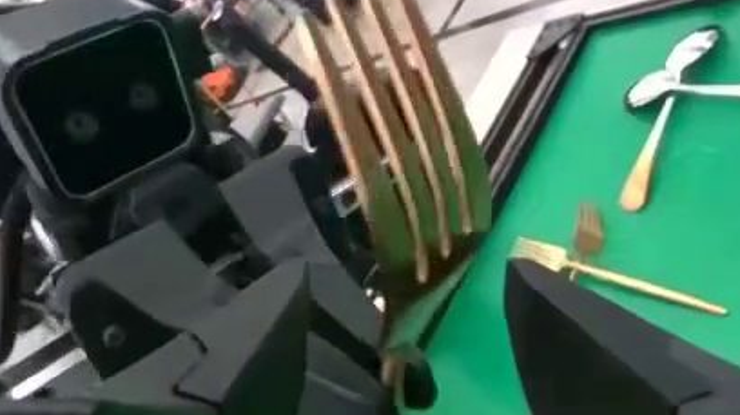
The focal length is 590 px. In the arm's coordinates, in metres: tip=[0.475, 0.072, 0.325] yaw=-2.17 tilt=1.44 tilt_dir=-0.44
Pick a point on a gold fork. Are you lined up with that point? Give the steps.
Gold fork: pixel (617, 278)
Spot straight below the gripper: below the picture
Gap right in the picture ≈ -0.055 m
Gap up in the picture ≈ 0.271 m
Picture right, in the arm's axes = (cos(yaw), sin(yaw)) = (cos(-2.17), sin(-2.17)) = (-0.564, -0.826)
Picture up, in the arm's axes = (-sin(yaw), cos(yaw)) = (0.826, -0.564)
Move = gap right × picture right + gap up × picture up = -0.055 × (-0.564, -0.826) + 0.271 × (0.826, -0.564) = (0.255, -0.107) m
Target = tip + move = (0.475, 0.072) + (0.255, -0.107) = (0.730, -0.035) m
Length of the move = √(0.255² + (-0.107)²) = 0.277 m
Lined up (within 0.02 m)? 0.277 ≥ 0.02, so no
